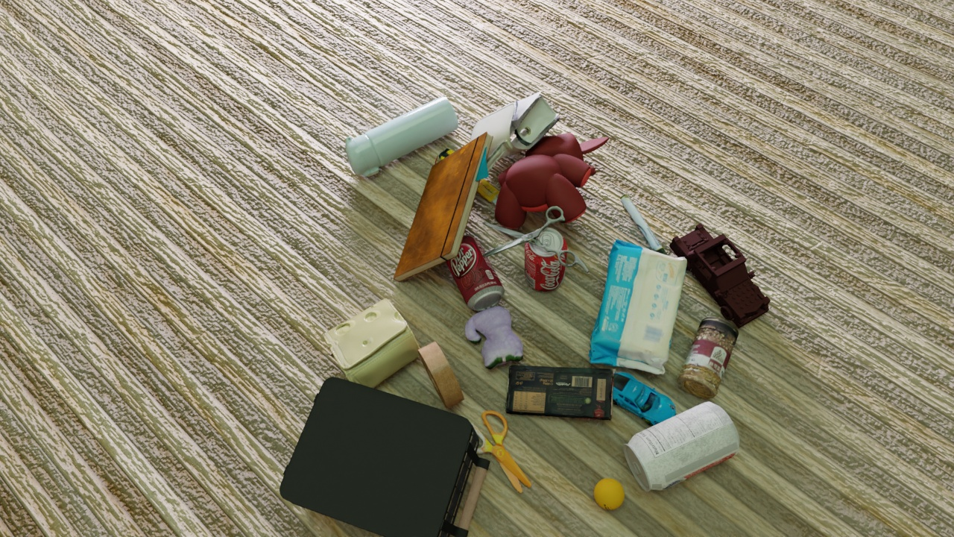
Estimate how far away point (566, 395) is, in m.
0.97
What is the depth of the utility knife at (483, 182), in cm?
119.8
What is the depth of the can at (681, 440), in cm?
91.3
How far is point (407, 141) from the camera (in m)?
1.19
